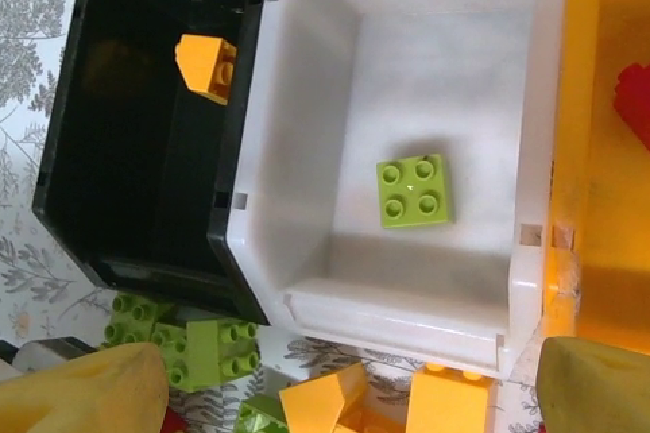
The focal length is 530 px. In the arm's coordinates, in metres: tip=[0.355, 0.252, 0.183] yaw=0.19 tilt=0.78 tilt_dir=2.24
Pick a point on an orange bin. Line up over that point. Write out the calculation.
Orange bin: at (584, 111)
Going straight down, the gripper lands at: (481, 323)
Error right in the picture ≈ 0.044 m
Error up in the picture ≈ 0.067 m
Picture right, in the arm's axes = (cos(yaw), sin(yaw)) = (cos(0.19), sin(0.19)) = (0.982, 0.189)
Picture up, in the arm's axes = (-sin(yaw), cos(yaw)) = (-0.189, 0.982)
Move = error right × picture right + error up × picture up = 0.044 × (0.982, 0.189) + 0.067 × (-0.189, 0.982) = (0.031, 0.074) m
Target = tip + move = (0.355, 0.252) + (0.031, 0.074) = (0.386, 0.326) m
Distance to move = √(0.031² + 0.074²) = 0.080 m
Lined up before the move (within 0.02 m)? 0.080 ≥ 0.02, so no
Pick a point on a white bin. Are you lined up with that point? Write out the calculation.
White bin: at (409, 306)
Going straight down, the gripper lands at: (481, 323)
Error right in the picture ≈ -0.030 m
Error up in the picture ≈ 0.006 m
Picture right, in the arm's axes = (cos(yaw), sin(yaw)) = (cos(0.19), sin(0.19)) = (0.982, 0.189)
Picture up, in the arm's axes = (-sin(yaw), cos(yaw)) = (-0.189, 0.982)
Move = error right × picture right + error up × picture up = -0.030 × (0.982, 0.189) + 0.006 × (-0.189, 0.982) = (-0.031, 0.000) m
Target = tip + move = (0.355, 0.252) + (-0.031, 0.000) = (0.324, 0.252) m
Distance to move = √((-0.031)² + 0.000²) = 0.031 m
Lined up (within 0.02 m)? 0.031 ≥ 0.02, so no
